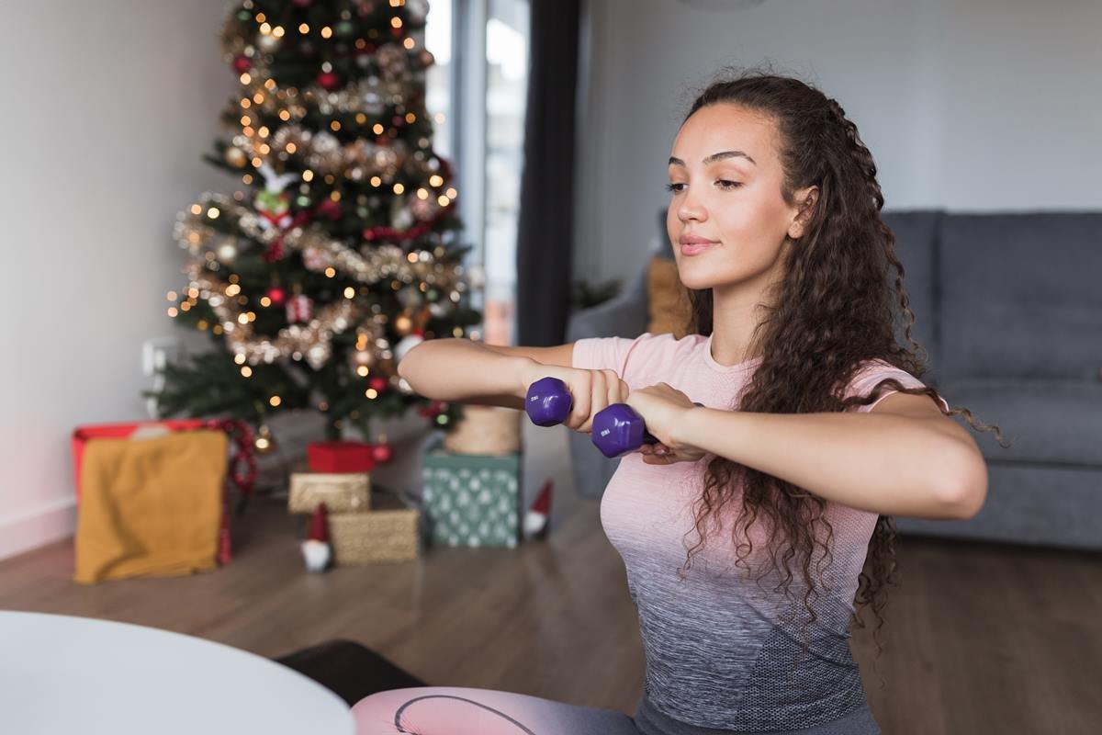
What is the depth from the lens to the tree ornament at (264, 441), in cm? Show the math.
Edge pixels: (264, 424), (264, 455)
Physical size across the line of sight ~ 9.9 cm
Apparent size = 455 - 424 = 31 px
Focal length ~ 1040 px
Distance = focal length * physical size / apparent size = 1040 * 9.9 / 31 = 332.1 cm
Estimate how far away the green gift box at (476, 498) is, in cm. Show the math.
Edge pixels: (420, 498), (521, 498)
Physical size across the line of sight ~ 29.4 cm
Apparent size = 521 - 420 = 101 px
Distance = focal length * physical size / apparent size = 1040 * 29.4 / 101 = 302.7 cm
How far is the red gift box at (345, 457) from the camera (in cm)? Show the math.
Edge pixels: (306, 457), (375, 457)
Physical size across the line of sight ~ 20.0 cm
Apparent size = 375 - 306 = 69 px
Distance = focal length * physical size / apparent size = 1040 * 20.0 / 69 = 301.4 cm
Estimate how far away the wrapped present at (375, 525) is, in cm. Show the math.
Edge pixels: (328, 526), (422, 526)
Physical size across the line of sight ~ 25.7 cm
Apparent size = 422 - 328 = 94 px
Distance = focal length * physical size / apparent size = 1040 * 25.7 / 94 = 284.3 cm
